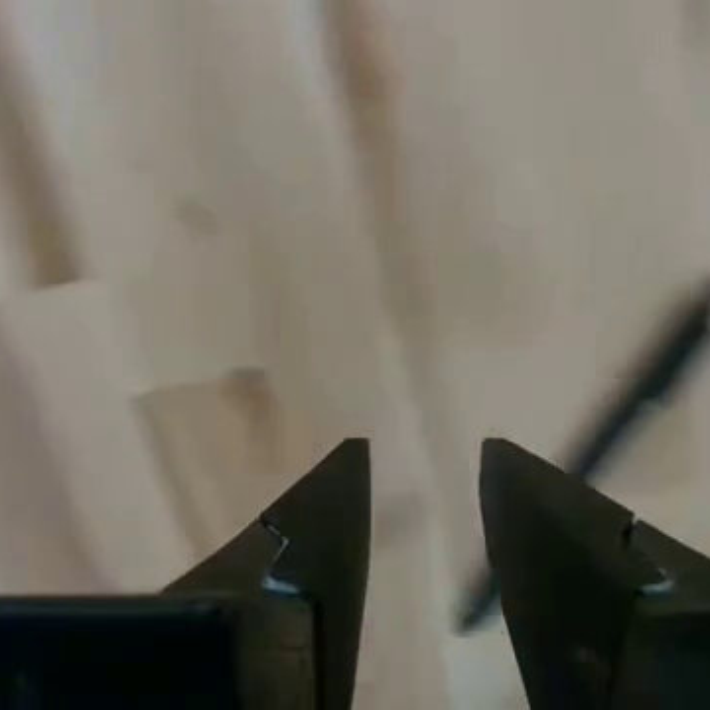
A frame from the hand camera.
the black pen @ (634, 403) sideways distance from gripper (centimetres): right by 7.9
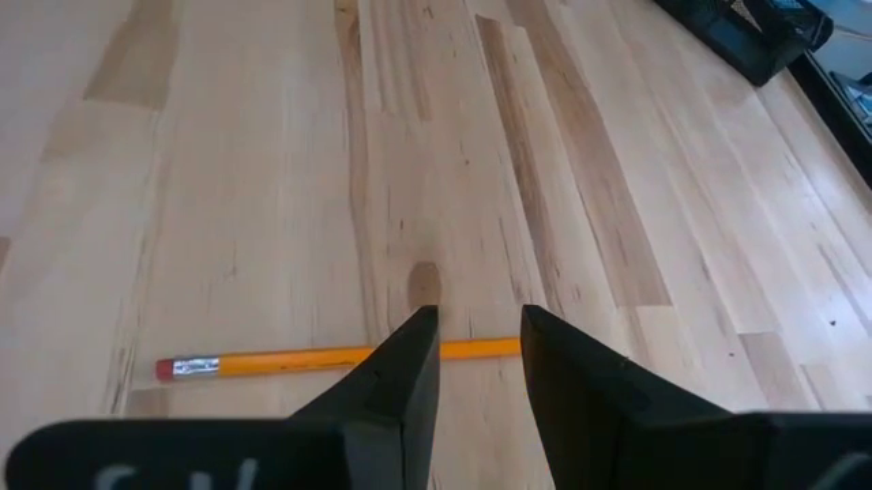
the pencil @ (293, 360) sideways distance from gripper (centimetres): left by 6.9
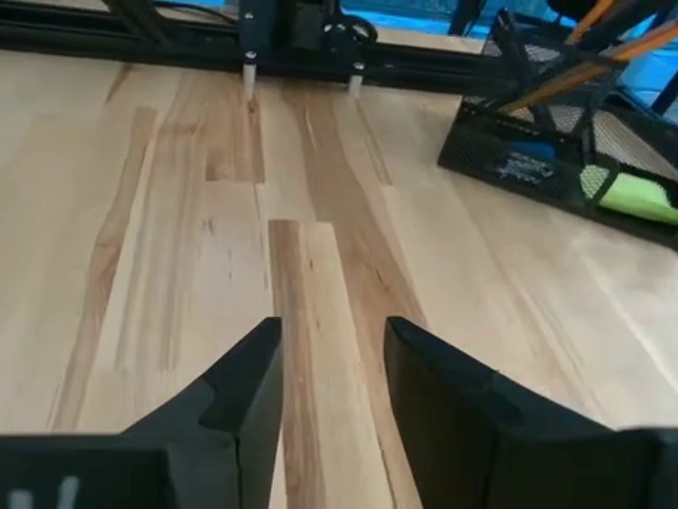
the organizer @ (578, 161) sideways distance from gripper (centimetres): right by 21.2
